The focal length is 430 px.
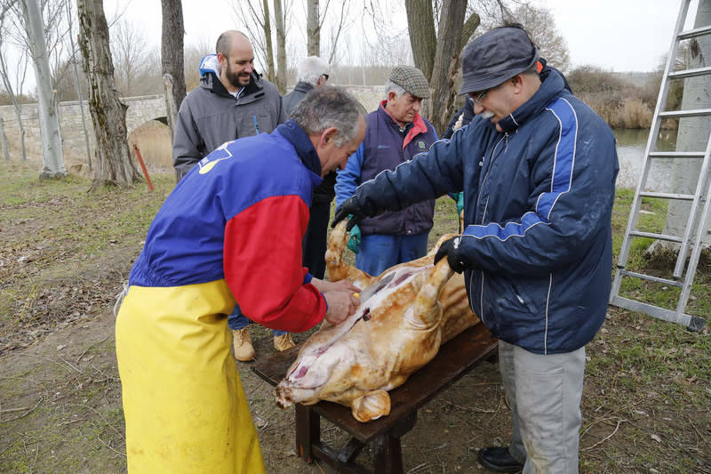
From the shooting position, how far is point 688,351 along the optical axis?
367cm

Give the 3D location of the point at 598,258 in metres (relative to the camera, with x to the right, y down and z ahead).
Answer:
(1.04, 0.09, 1.84)

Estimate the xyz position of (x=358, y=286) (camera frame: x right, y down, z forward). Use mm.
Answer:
(21, 332, 2865)

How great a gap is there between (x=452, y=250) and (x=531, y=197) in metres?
0.40

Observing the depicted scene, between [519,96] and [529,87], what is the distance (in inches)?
2.3

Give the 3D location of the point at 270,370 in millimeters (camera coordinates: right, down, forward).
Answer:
(-469, 737, 2375)

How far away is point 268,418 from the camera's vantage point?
3207 millimetres

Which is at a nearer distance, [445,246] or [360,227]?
[445,246]

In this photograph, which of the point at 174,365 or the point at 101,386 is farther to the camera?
the point at 101,386

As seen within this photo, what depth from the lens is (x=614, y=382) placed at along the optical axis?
3389 mm

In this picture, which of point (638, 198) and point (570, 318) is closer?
point (570, 318)

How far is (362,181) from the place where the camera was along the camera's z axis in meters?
3.49

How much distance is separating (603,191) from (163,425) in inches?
78.4

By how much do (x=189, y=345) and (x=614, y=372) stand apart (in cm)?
338

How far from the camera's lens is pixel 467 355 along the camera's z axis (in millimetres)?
2584

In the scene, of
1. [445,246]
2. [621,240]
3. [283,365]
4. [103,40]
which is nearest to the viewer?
[445,246]

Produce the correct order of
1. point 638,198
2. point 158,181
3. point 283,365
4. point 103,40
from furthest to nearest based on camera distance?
point 158,181 > point 103,40 > point 638,198 > point 283,365

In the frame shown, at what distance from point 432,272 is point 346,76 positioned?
56.2 m

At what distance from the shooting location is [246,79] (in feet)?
11.7

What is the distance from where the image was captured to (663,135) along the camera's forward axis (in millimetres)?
13883

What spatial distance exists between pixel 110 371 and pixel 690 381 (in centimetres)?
478

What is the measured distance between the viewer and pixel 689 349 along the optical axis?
370 centimetres

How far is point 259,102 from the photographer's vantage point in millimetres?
3691
